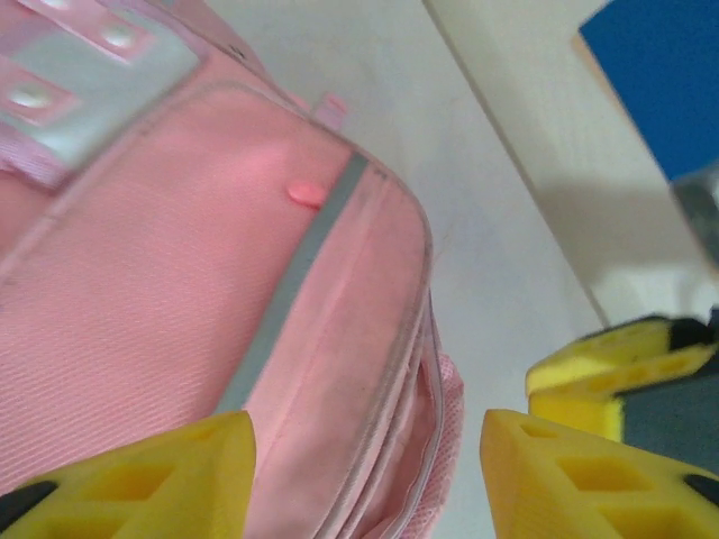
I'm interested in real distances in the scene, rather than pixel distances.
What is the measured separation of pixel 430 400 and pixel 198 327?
154mm

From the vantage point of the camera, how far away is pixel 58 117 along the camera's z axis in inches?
7.39

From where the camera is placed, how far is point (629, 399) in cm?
14.2

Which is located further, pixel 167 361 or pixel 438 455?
pixel 438 455

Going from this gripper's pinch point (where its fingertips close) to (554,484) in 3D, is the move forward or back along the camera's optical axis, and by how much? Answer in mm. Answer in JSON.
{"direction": "back", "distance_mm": 31}

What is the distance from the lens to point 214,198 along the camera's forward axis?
19.9cm

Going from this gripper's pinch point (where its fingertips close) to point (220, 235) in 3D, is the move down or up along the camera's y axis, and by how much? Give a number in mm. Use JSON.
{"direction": "up", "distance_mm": 50}

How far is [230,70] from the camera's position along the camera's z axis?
242 mm

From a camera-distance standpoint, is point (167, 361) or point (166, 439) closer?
point (166, 439)

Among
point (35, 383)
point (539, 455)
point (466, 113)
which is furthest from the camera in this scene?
point (466, 113)

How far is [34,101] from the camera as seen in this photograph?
0.185 metres

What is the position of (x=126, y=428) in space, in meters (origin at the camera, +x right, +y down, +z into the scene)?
(-0.081, 0.055, 0.152)

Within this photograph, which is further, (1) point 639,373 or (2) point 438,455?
(2) point 438,455

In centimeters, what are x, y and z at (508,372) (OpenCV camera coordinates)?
(14.7, 10.3, 43.7)

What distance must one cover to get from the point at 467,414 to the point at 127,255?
31.3 cm

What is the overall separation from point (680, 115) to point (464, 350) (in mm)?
384

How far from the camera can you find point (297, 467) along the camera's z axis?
6.66 inches

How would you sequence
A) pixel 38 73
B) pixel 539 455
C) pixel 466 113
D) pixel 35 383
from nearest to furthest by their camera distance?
pixel 539 455 < pixel 35 383 < pixel 38 73 < pixel 466 113

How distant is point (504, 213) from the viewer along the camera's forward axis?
0.539 m

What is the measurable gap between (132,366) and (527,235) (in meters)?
0.494

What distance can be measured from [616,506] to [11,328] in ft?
0.574

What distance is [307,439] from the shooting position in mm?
174

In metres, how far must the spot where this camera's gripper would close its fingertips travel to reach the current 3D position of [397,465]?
0.172

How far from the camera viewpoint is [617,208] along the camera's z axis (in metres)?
0.578

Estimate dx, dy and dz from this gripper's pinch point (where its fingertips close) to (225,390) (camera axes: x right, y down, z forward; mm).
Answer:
(-53, 12, 75)

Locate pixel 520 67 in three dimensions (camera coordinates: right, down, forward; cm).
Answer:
(22.4, -28.0, 61.1)
